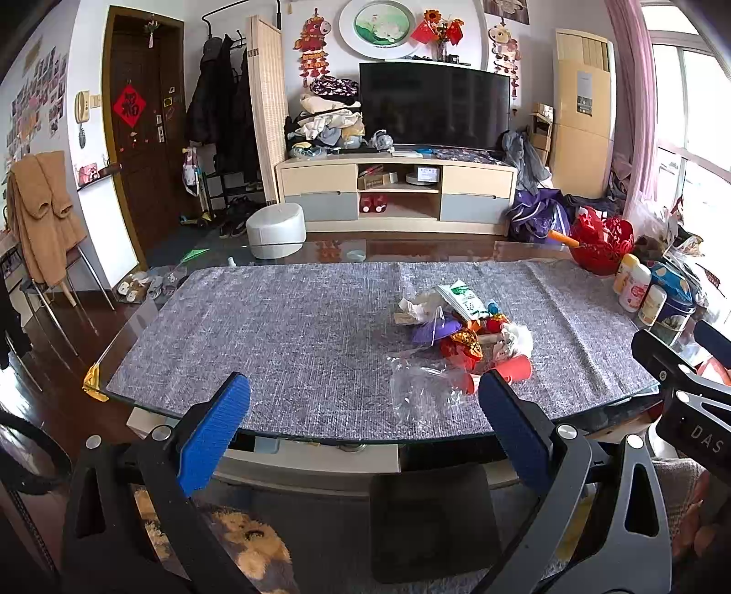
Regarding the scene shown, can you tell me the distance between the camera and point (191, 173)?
5.731ft

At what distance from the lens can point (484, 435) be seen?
0.930ft

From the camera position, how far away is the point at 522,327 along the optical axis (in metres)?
0.37

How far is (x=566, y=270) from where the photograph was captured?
1.833 feet

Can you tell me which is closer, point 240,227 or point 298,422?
point 298,422

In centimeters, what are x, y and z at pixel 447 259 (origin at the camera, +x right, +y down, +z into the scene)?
(39.3, -16.9, 132.6)

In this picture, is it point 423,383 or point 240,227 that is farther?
point 240,227

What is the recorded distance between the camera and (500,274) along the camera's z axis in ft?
1.82

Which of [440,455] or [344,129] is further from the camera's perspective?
[344,129]

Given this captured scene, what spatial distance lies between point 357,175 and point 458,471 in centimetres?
156.0

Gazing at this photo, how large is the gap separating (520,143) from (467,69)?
0.65 m

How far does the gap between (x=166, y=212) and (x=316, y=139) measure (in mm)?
1443

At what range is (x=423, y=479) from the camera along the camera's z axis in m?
0.37

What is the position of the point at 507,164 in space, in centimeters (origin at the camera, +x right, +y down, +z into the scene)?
(87.2, -80.0, 145.2)

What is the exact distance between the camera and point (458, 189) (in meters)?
1.54

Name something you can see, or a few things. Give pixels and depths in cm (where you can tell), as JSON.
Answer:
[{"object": "white stool", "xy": [273, 230], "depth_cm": 128.9}, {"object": "TV cabinet", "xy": [397, 192]}, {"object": "clear plastic bag", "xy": [421, 384]}, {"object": "grey table mat", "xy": [283, 329], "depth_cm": 44.1}]

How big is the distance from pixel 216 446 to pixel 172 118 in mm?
2687

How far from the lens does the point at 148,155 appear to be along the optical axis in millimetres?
1552
